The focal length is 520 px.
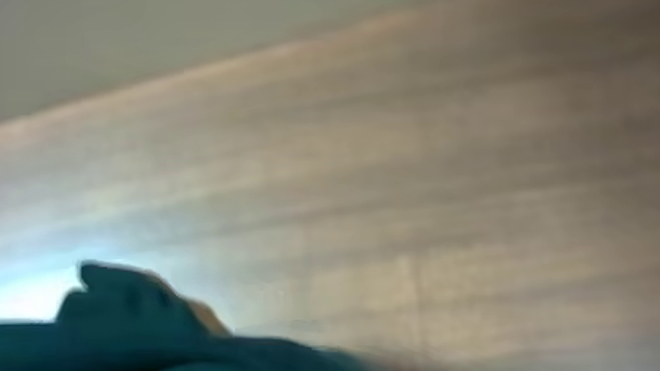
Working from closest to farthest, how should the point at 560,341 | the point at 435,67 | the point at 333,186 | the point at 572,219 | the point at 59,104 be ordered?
the point at 560,341 < the point at 572,219 < the point at 333,186 < the point at 435,67 < the point at 59,104

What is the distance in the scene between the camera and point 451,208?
0.493 metres

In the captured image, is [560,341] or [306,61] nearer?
[560,341]

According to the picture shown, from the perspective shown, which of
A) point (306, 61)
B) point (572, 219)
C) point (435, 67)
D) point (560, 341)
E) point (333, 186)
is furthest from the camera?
point (306, 61)

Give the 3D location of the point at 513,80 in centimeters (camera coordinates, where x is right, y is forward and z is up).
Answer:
(18.0, 53.9, 10.2)

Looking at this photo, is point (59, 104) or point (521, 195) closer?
point (521, 195)

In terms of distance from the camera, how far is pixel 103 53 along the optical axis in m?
0.584

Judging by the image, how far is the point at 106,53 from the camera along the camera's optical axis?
585 mm

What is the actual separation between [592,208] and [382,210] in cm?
18.0

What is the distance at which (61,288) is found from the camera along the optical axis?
534 millimetres

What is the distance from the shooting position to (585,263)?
450 millimetres

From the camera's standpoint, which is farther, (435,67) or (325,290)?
(435,67)

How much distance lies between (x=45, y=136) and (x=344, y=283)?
435 mm

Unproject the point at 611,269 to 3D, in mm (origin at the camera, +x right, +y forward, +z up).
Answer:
(231, 444, -70)

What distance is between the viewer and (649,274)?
437mm

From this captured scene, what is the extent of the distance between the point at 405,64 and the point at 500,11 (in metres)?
0.114

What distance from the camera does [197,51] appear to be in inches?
24.07

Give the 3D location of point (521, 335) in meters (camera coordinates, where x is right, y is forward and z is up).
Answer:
(0.157, 0.433, -0.123)

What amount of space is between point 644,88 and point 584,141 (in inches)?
3.00

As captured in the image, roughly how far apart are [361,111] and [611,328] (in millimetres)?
301

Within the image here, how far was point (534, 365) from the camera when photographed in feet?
1.383

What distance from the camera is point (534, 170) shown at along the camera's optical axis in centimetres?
49.4

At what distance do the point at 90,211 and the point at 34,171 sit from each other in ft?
0.370
